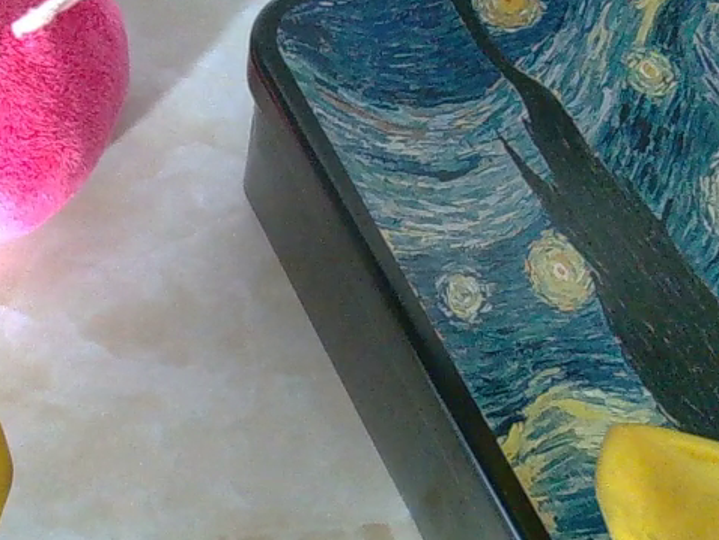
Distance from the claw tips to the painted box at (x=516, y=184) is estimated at 2.7in.
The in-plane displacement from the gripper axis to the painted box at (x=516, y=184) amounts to 1.7in to the right and 1.1in up.
